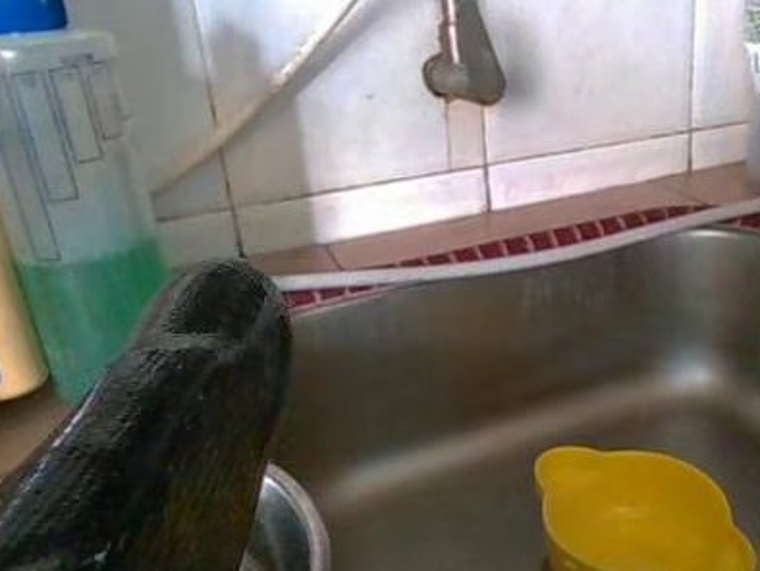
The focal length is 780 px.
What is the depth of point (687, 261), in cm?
57.4
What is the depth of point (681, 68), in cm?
64.2
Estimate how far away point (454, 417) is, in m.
0.55
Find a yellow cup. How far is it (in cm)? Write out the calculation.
Location: (635, 529)
Opposite edges: (546, 533), (741, 533)
Size in the image = 741 - 546 = 195 px
Physical size ≈ 10.5 cm
Depth = focal length × physical size / size in the image = 780 × 10.5 / 195 = 42.0 cm
